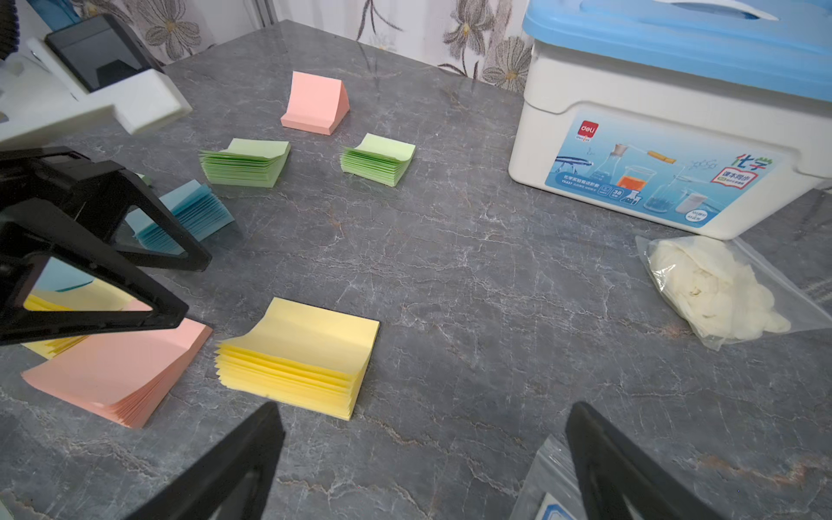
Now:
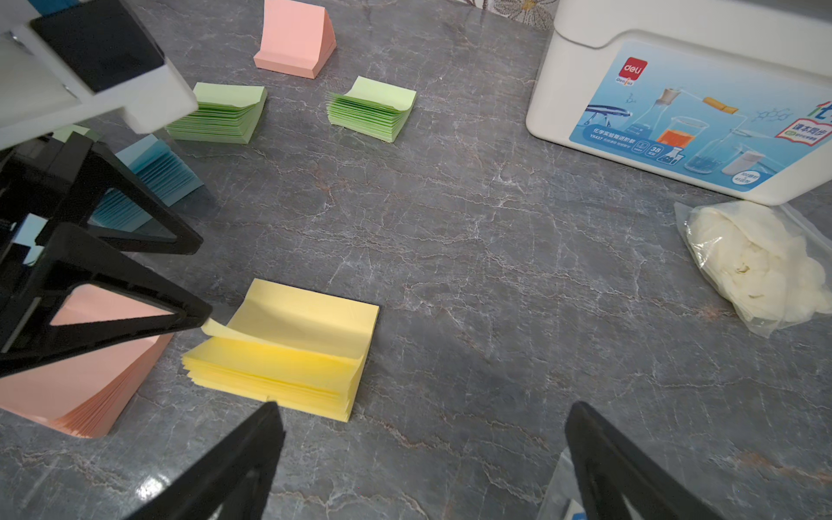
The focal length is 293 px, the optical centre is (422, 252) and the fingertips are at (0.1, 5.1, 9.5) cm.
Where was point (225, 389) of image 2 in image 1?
[245, 390]
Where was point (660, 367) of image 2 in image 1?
[627, 378]
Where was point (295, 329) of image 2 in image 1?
[305, 340]
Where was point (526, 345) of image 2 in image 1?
[507, 357]
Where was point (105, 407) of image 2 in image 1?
[145, 401]
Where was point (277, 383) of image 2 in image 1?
[289, 386]
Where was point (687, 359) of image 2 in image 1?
[651, 372]
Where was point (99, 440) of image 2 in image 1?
[136, 432]
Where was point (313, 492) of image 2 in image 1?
[317, 481]
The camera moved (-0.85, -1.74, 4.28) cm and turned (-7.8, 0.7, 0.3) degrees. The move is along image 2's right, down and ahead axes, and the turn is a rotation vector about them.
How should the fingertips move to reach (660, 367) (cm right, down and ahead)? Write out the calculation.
In image 1: (627, 378)
Lens distortion: small
Without the rotation = (627, 378) rotated by (7.8, -0.7, -0.3) degrees = (613, 331)
Disparity in x = 613 − 660 = -47 px
Pixels from centre = 613 − 422 = 191 px
Depth = (focal length × move right − pixels from centre × move ahead) ÷ disparity = (293 × (-0.85) − 191 × 4.28) ÷ (-47) = (-249.05 − 817.48) ÷ (-47) = -1066.53 ÷ (-47) = 22.7 cm
Right of the camera ≈ 18.4 cm
Down from the camera ≈ 8.4 cm
Offset = (right, down, depth) − fingertips = (18.4, 8.4, 22.7) − (0.1, 5.1, 9.5) = (18.3, 3.3, 13.2) cm
If I closed now, would that point be between the fingertips? no
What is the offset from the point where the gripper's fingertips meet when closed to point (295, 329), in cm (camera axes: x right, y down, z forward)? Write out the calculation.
In image 1: (305, 340)
Lens distortion: small
Without the rotation = (305, 340) rotated by (7.8, -0.7, -0.3) degrees = (305, 299)
Disparity in y = 299 − 329 = -30 px
Pixels from centre = 299 − 252 = 47 px
Depth = (focal length × move down − pixels from centre × move ahead) ÷ disparity = (293 × (-1.74) − 47 × 4.28) ÷ (-30) = (-509.82 − 201.16) ÷ (-30) = -710.98 ÷ (-30) = 23.7 cm
Right of the camera ≈ -10.4 cm
Down from the camera ≈ 5.8 cm
Offset = (right, down, depth) − fingertips = (-10.4, 5.8, 23.7) − (0.1, 5.1, 9.5) = (-10.5, 0.7, 14.2) cm
If I closed now, would that point be between the fingertips? no
